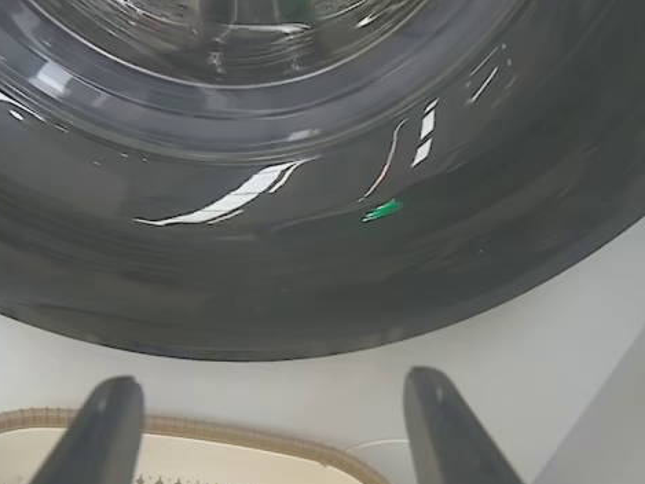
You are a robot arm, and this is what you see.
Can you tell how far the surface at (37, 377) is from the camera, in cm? 40.8
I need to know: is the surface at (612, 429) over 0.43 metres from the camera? yes
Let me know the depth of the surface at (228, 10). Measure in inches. 13.7
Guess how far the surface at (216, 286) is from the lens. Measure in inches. 13.2
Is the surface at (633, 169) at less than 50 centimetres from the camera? yes
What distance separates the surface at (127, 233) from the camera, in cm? 32.6
